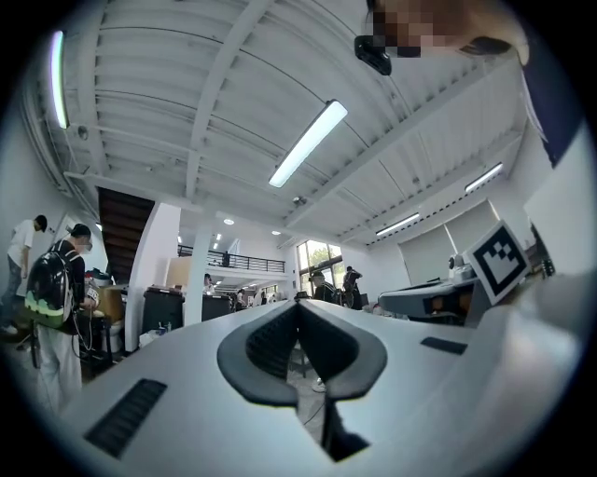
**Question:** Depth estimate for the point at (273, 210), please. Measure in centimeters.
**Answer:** 262.8 centimeters

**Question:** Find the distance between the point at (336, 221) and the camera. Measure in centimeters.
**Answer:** 320.6 centimeters

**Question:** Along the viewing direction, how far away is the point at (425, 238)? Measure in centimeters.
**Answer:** 360.6 centimeters

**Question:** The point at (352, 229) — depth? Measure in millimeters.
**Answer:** 3675 millimeters

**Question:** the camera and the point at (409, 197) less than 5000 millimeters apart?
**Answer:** yes

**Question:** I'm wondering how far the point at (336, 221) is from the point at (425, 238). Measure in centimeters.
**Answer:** 333.0 centimeters

